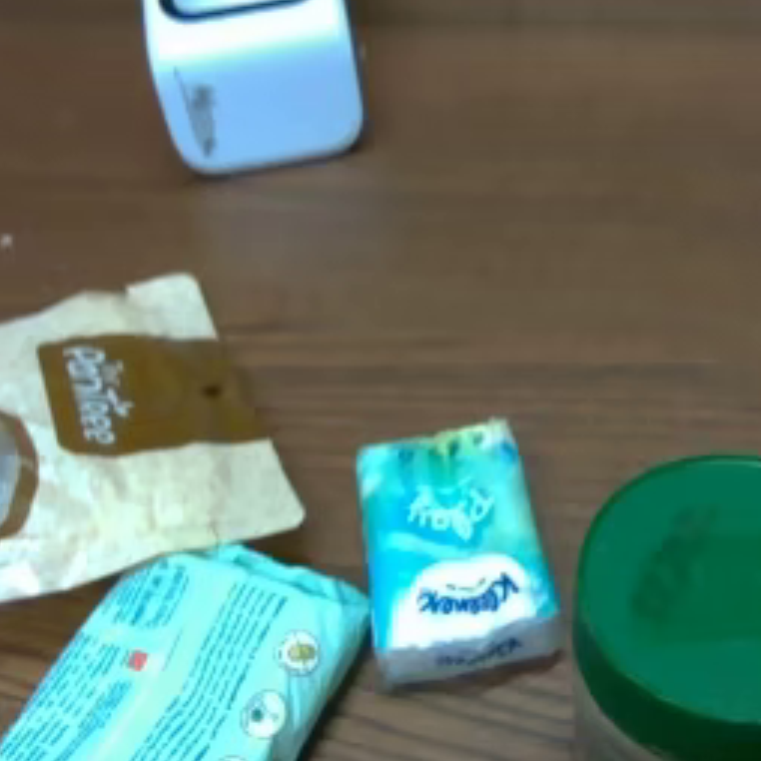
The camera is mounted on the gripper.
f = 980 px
The rounded white scanner won't move. To reach it, does the snack packet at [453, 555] go up or down in the image?
=> Up.
Is the snack packet too wide to fit in a gripper that opens to 100 millimetres? Return a boolean.
=> False
To reach the rounded white scanner, which is stationary, would the snack packet move closer to the camera or farther from the camera?
=> Farther.
